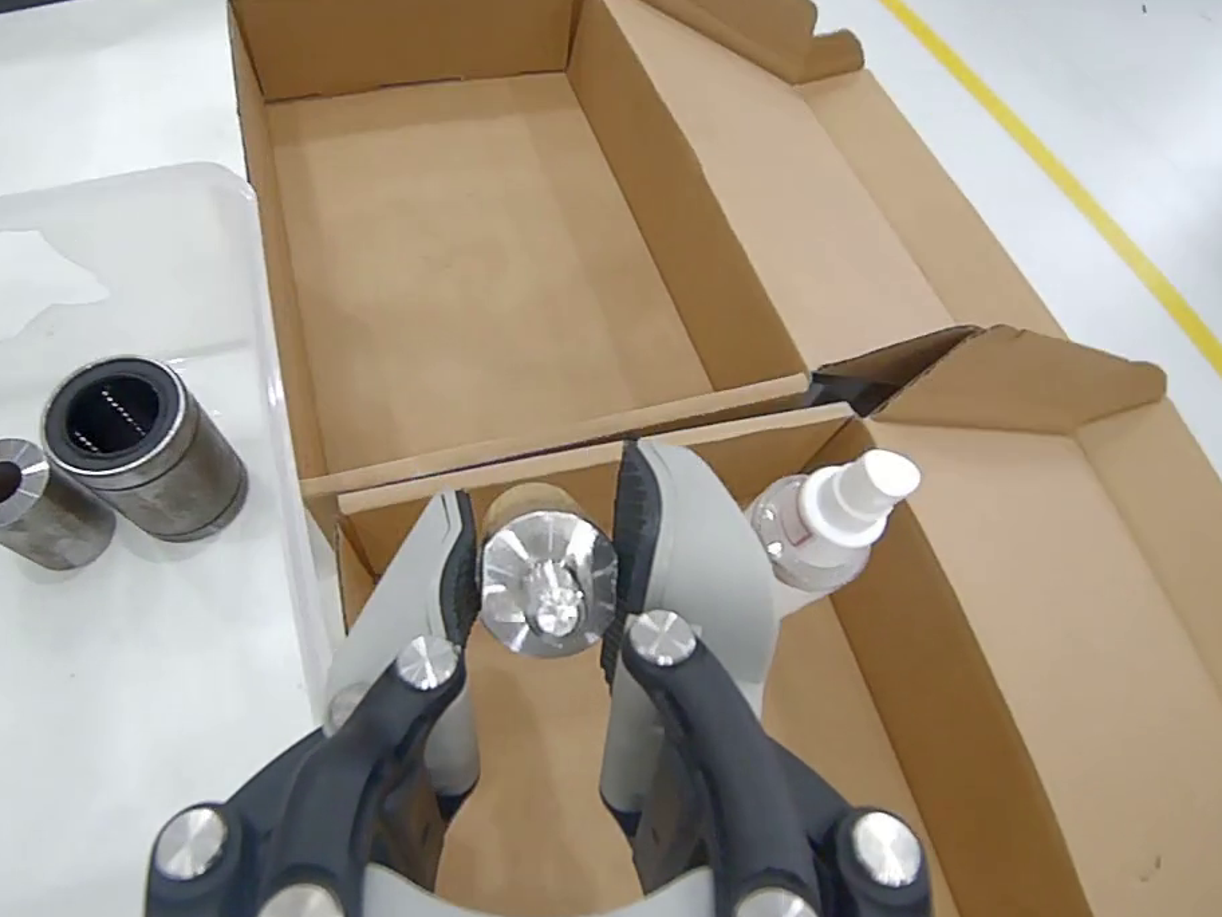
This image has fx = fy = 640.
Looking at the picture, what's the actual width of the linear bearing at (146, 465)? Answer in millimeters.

About 54 millimeters across.

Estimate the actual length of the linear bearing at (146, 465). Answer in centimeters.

Around 8.2 centimeters long.

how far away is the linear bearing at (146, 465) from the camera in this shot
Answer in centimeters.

Roughly 22.5 centimeters.

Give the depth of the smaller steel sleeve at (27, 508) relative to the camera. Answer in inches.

I'd estimate 9.1 inches.

